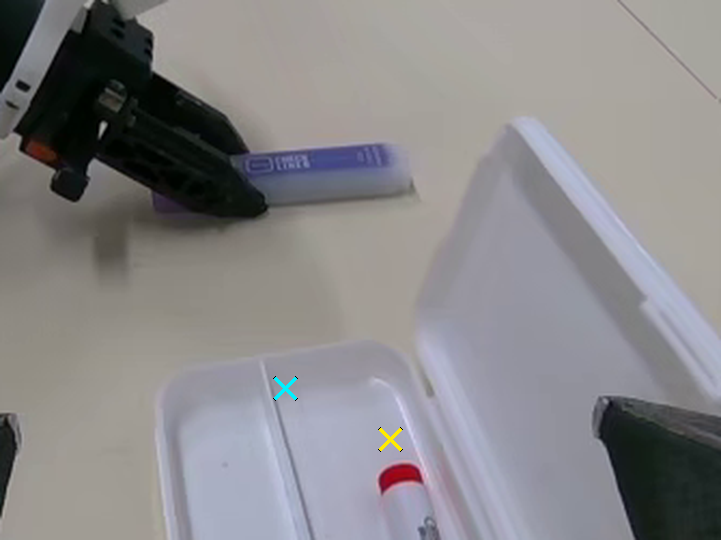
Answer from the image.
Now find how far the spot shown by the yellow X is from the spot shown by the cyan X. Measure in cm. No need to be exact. 4 cm
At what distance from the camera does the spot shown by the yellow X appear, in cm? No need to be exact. 27 cm
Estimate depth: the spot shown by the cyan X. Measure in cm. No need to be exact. 29 cm
